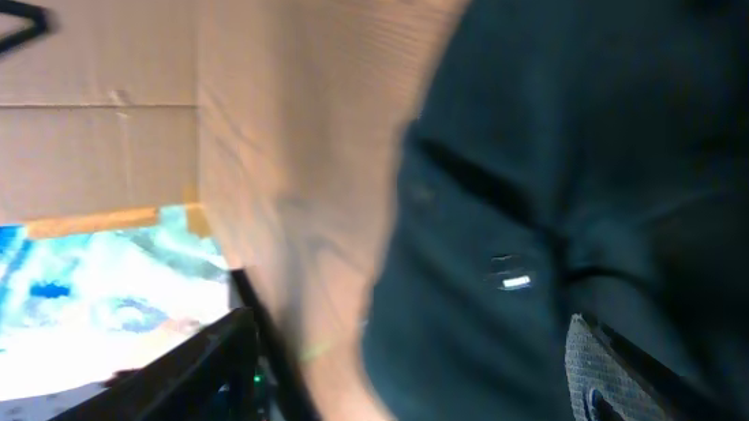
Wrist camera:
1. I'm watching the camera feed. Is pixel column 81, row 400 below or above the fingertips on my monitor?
Below.
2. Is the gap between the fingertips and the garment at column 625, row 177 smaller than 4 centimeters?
No.
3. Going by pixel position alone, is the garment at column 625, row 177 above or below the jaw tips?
Above.
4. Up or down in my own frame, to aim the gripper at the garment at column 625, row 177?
Up.
